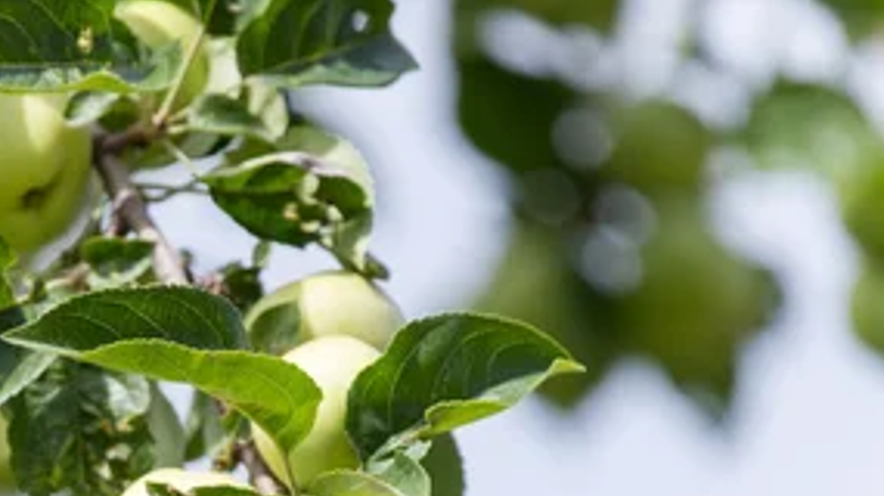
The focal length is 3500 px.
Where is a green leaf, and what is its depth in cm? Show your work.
Location: (181, 351)
Edge pixels: (51, 308), (317, 401)
Apparent span = √((317 − 51)² + (401 − 308)²) = 282 px
True span ≈ 7.4 cm
Distance from the camera = focal length × true span ÷ apparent span = 3500 × 7.4 ÷ 282 = 91.8 cm
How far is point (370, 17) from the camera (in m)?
1.089
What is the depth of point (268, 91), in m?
1.065
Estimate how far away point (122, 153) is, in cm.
106.3
